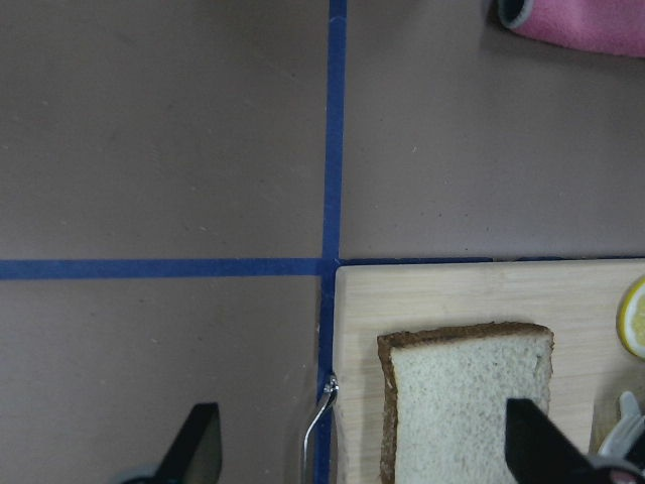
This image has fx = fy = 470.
> Reading the photo right to left like a line of Arabic text, do you come to the wooden cutting board at 571,296 after or before the photo's centre?
Before
> Which side of centre, left or right, is the only one the part of the wooden cutting board at 571,296 is present in?
Right
